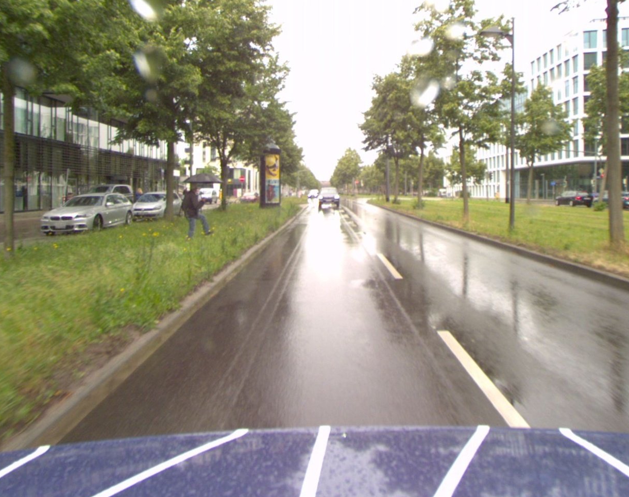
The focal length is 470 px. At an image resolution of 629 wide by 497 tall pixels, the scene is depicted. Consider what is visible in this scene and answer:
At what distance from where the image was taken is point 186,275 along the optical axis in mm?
6980

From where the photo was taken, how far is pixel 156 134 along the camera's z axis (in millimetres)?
14668

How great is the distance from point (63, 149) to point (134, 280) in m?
33.3

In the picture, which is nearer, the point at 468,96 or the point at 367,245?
the point at 367,245

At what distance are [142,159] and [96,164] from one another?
966 centimetres

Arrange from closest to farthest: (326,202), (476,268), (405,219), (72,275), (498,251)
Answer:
(72,275) < (476,268) < (498,251) < (405,219) < (326,202)

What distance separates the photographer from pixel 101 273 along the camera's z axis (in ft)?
25.7

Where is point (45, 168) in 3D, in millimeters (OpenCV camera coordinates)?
(-18014, -5497, 31559)

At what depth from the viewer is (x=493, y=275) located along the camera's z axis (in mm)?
9106

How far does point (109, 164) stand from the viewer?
1624 inches

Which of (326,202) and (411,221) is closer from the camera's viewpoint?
(411,221)

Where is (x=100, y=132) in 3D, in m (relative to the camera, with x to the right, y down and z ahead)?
(-18.22, -10.03, 39.65)

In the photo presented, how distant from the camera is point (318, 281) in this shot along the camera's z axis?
8.82 meters

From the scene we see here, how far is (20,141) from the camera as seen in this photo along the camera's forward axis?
29597 millimetres

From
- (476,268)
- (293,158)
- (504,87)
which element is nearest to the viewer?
(476,268)

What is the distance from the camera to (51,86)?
26.0ft

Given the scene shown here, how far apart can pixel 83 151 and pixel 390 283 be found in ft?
118

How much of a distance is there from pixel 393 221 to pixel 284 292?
18.2 meters

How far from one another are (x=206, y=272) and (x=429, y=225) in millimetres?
13270

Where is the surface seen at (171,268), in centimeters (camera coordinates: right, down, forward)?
(-247, 32, 831)

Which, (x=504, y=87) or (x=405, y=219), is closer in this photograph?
(x=504, y=87)

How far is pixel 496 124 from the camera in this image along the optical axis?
17.6 m

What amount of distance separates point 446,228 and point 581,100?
68.8m
